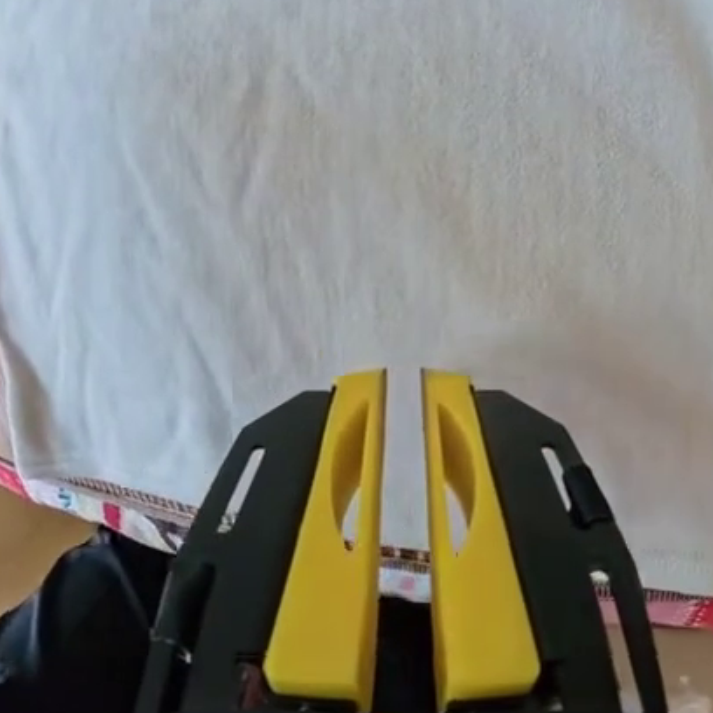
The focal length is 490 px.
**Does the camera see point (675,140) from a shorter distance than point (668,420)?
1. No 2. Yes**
2

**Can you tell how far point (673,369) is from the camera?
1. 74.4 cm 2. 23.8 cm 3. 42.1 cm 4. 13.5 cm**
4

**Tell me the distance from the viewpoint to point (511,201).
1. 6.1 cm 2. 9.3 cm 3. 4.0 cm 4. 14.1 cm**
4

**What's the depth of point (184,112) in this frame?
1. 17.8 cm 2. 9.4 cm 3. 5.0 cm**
1

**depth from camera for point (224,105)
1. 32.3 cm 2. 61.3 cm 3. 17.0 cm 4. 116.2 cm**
3

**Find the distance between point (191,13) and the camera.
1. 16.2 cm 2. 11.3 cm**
1

